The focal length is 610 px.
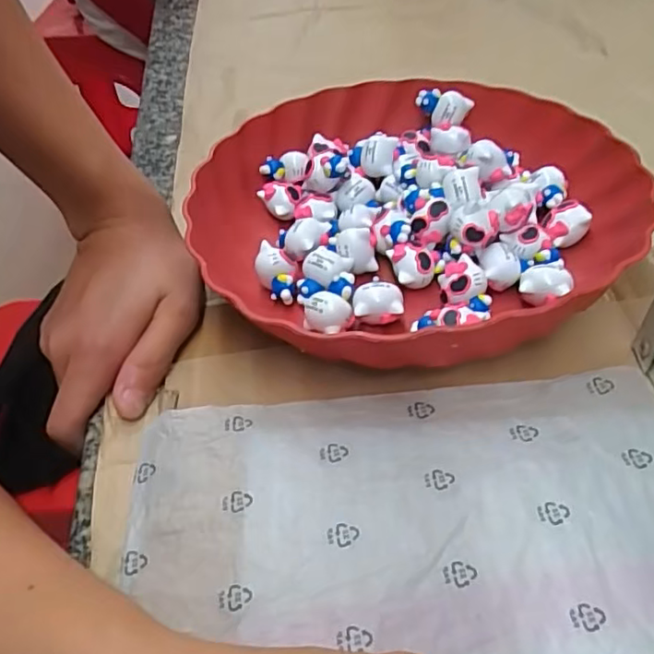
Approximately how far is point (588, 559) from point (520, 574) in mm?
27

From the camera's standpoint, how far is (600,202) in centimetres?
34.9

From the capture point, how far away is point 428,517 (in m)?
0.237

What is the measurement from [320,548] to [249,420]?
2.74 inches

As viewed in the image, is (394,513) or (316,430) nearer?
(394,513)

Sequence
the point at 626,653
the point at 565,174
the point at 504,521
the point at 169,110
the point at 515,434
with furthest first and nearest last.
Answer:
the point at 169,110 → the point at 565,174 → the point at 515,434 → the point at 504,521 → the point at 626,653

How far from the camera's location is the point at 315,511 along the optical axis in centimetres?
24.2

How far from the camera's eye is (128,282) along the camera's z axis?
0.308m

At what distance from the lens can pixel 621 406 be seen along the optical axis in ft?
0.891

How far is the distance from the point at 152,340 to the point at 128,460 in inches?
2.38

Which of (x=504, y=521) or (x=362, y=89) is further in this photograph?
(x=362, y=89)

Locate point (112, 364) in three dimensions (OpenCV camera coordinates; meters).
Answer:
(-0.104, 0.019, 0.295)

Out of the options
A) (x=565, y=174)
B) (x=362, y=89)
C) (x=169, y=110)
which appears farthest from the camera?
(x=169, y=110)

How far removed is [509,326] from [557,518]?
7.9 cm

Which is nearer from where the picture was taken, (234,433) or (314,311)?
(234,433)

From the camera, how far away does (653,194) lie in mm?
306

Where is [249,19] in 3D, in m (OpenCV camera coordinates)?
(-0.082, -0.323, 0.646)

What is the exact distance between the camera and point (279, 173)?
39.2cm

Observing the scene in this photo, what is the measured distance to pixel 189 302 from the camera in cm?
32.2

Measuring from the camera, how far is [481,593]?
0.218m

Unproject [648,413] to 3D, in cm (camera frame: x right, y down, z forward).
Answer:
(14.3, 3.9, 26.7)

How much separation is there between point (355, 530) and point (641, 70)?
18.32 inches

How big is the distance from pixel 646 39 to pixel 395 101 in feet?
0.830
